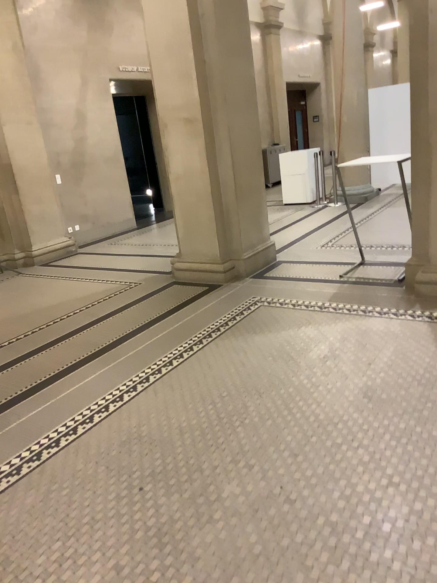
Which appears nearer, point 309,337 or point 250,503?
point 250,503

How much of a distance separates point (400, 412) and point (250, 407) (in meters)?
0.81

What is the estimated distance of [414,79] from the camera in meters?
3.87

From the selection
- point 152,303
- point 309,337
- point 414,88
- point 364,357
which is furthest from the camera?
point 152,303

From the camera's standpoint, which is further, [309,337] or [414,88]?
[414,88]

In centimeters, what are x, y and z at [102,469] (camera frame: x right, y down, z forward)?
(-57, 92, 242)

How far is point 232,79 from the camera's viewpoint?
4797mm

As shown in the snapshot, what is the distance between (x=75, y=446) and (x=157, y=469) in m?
0.55

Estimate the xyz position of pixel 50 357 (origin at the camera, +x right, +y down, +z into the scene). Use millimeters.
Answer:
(-1334, 577, 3852)

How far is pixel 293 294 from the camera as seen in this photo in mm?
4531

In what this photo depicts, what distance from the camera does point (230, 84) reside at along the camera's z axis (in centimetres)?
480

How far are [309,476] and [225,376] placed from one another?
111 centimetres

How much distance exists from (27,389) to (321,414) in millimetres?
2032

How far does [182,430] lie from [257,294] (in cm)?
220

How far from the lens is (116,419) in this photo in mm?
2850

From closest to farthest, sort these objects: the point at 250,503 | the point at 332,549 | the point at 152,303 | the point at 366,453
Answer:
the point at 332,549 < the point at 250,503 < the point at 366,453 < the point at 152,303

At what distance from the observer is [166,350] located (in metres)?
3.69

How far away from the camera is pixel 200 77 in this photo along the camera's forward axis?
4.75m

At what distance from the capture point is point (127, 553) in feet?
6.23

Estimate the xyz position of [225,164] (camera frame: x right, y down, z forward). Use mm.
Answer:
(80, -1240, 4953)

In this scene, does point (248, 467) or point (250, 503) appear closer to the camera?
point (250, 503)

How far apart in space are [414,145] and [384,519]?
3235 mm

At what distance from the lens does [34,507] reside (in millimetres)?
2203
